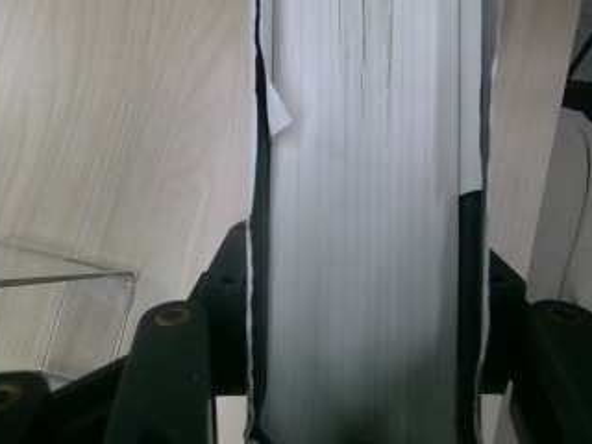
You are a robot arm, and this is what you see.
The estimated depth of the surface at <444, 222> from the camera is 7 centimetres.
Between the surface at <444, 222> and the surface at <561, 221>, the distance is 33 centimetres.
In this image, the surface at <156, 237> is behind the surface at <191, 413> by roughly 23 centimetres.
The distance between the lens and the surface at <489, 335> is 7 centimetres.
